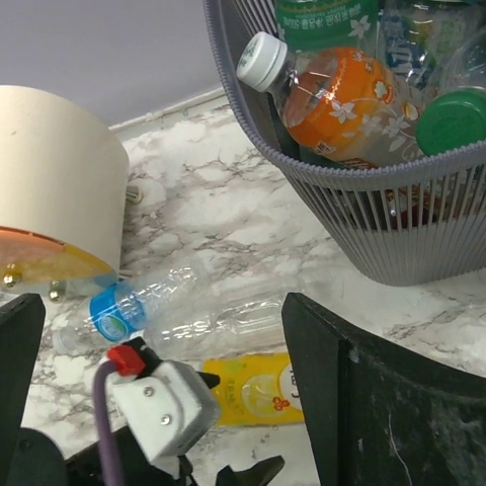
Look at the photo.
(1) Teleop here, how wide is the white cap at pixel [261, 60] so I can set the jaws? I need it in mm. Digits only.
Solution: 23
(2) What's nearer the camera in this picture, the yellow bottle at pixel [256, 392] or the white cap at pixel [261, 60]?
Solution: white cap
